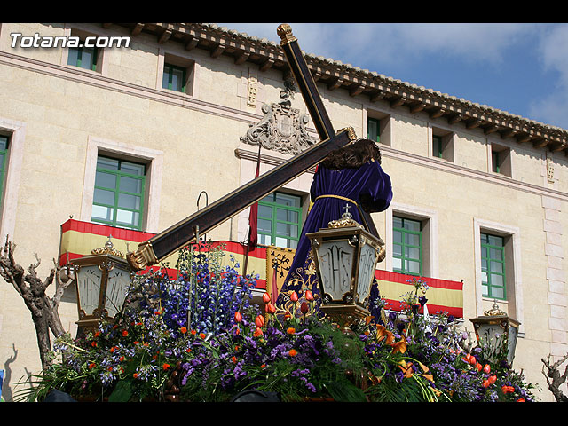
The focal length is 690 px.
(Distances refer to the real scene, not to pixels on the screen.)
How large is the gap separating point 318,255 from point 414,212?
1295 centimetres

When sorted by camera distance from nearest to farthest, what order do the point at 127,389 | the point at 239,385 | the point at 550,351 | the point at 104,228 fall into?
the point at 239,385, the point at 127,389, the point at 104,228, the point at 550,351

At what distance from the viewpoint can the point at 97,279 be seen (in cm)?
535

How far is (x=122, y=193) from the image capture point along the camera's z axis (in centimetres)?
1382

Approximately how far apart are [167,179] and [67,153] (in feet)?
6.56

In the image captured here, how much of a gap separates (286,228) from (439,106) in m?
5.42

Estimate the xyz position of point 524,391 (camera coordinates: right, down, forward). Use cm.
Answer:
(155, 116, 446)

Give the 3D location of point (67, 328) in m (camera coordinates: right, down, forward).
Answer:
(-3.88, 2.08, 12.39)

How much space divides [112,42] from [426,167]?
8.17 m

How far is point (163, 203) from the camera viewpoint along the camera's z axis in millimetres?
13867

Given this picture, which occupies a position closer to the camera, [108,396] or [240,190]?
[108,396]

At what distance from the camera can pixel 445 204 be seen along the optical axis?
17.4 metres

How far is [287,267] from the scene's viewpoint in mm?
8914

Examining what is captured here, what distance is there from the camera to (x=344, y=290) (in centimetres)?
399

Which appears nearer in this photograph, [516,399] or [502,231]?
[516,399]

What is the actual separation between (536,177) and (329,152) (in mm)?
14276

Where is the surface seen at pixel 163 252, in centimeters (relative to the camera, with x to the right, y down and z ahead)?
(-86, 28, 496)

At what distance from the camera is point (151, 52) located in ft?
47.9

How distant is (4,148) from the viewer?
42.4 ft

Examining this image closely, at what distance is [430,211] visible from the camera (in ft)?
55.9

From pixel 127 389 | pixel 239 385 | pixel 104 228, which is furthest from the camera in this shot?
pixel 104 228

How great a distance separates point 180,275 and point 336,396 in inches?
82.8

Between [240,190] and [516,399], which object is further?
[240,190]
